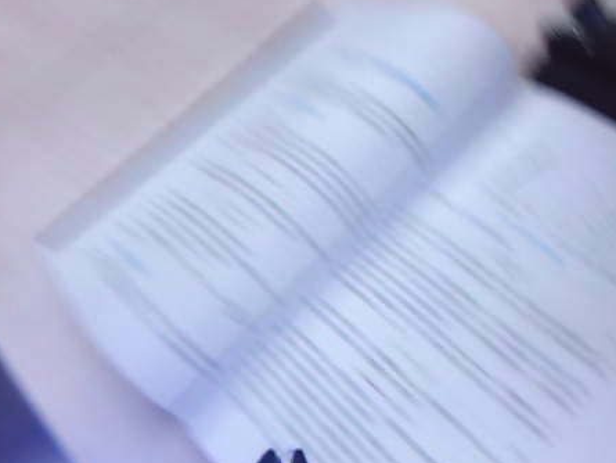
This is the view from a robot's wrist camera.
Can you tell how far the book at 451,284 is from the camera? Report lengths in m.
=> It's about 0.308 m away.
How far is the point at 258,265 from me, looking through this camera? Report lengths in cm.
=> Around 31.1 cm.
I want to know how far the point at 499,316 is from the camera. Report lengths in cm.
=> 29.4 cm.
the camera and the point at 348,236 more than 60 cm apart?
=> No.
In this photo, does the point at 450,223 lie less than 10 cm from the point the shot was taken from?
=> No.
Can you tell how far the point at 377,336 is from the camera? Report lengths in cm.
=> Roughly 30.6 cm from the viewpoint.
